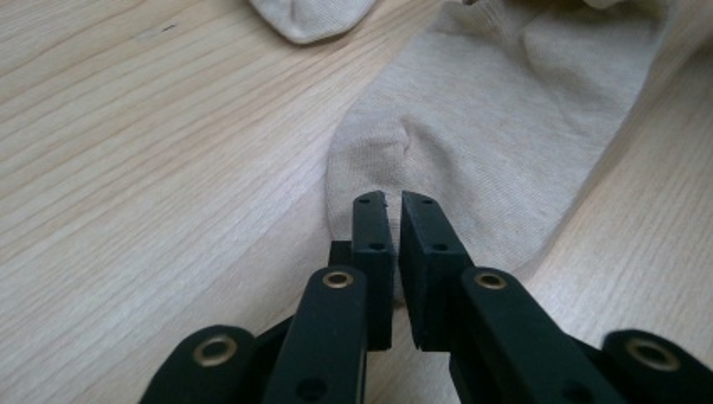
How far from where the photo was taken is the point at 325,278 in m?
0.07

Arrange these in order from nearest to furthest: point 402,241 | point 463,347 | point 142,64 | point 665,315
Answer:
point 463,347 → point 402,241 → point 665,315 → point 142,64

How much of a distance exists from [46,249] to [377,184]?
99mm

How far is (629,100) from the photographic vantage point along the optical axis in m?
0.14

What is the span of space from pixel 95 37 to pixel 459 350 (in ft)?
0.56

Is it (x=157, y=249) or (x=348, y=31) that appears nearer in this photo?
(x=157, y=249)

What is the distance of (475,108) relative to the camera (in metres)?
0.14

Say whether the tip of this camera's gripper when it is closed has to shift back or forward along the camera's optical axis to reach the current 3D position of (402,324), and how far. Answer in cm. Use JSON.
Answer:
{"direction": "back", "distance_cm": 1.8}

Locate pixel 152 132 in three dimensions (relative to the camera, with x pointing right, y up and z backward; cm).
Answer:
(-7.1, 2.4, -12.6)

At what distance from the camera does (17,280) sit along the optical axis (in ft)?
0.33

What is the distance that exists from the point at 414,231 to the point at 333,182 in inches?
1.74

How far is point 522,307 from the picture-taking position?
60 mm

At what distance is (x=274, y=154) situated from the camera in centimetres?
12.7

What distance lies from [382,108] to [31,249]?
0.12 m

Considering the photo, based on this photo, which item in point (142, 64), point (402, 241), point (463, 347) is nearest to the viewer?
point (463, 347)

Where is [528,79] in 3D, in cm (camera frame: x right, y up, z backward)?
(7.0, 5.0, -14.8)

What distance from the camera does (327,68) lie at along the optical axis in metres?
0.15

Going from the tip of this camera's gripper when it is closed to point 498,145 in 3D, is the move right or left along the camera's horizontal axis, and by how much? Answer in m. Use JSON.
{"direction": "right", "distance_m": 0.042}

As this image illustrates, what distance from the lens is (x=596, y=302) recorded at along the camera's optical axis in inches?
4.46

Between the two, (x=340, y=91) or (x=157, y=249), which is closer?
(x=157, y=249)

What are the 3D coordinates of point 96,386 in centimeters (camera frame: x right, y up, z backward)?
(-6.6, -4.7, -9.2)

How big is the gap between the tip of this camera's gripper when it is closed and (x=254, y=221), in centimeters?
4.2

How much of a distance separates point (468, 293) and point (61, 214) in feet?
0.39

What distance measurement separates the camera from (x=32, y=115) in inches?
4.92

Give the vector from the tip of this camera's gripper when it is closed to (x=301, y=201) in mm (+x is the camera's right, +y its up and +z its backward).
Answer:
(-28, 8, -7)

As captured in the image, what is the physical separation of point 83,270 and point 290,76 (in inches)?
3.74

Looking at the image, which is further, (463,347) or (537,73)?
(537,73)
